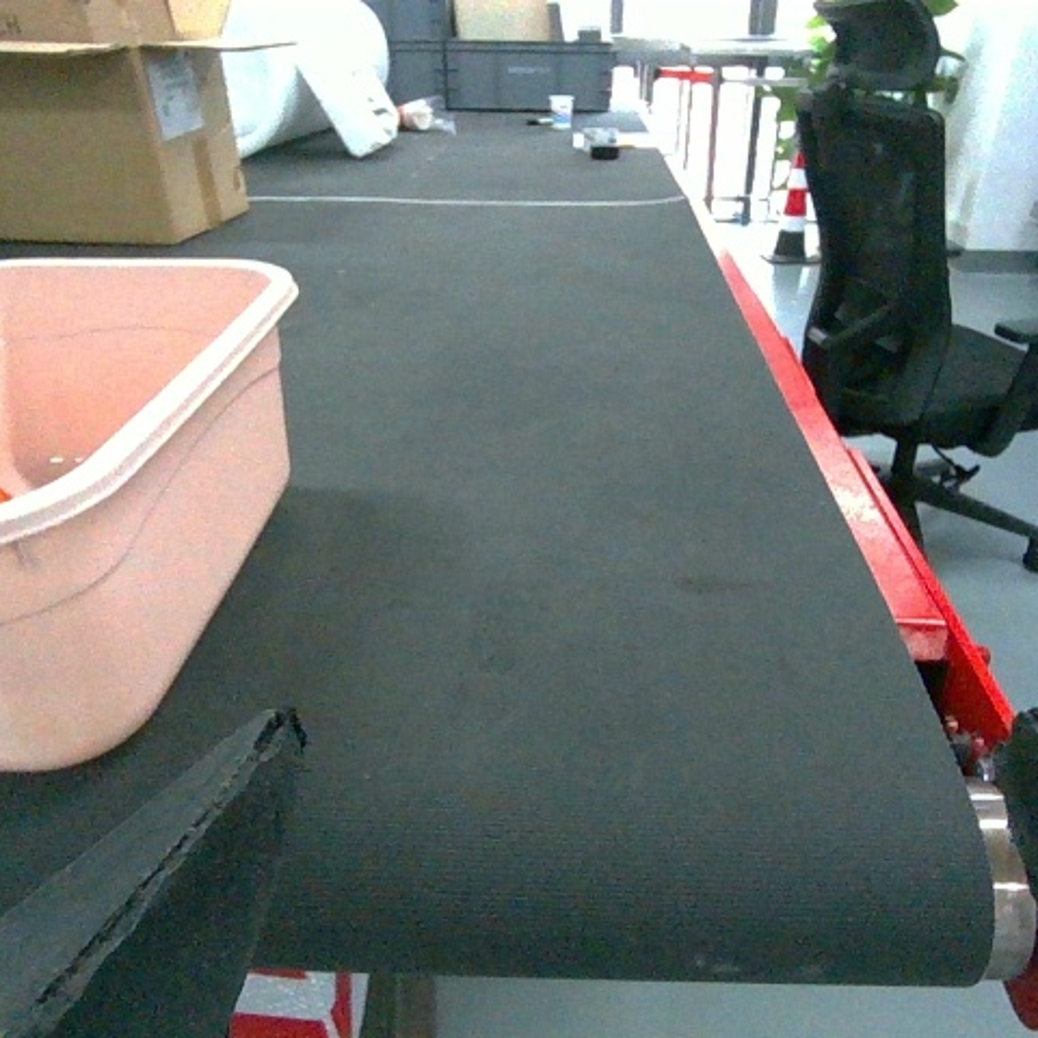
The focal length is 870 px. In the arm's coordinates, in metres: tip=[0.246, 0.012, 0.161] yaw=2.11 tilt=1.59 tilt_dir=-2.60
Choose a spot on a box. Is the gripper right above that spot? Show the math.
Box: at (29, 626)
Spot straight below the gripper: below the picture
Error right in the picture: about -0.210 m
Error up in the picture: about 0.183 m
Picture right, in the arm's axes = (cos(yaw), sin(yaw)) = (cos(2.11), sin(2.11)) = (-0.513, 0.858)
Picture up, in the arm's axes = (-sin(yaw), cos(yaw)) = (-0.858, -0.513)
Move = error right * picture right + error up * picture up = -0.210 * (-0.513, 0.858) + 0.183 * (-0.858, -0.513) = (-0.049, -0.274) m
New position = tip + move = (0.246, 0.012) + (-0.049, -0.274) = (0.197, -0.262) m
Distance to move = sqrt((-0.049)^2 + (-0.274)^2) = 0.278 m
Lined up (within 0.02 m)? 0.278 >= 0.02, so no
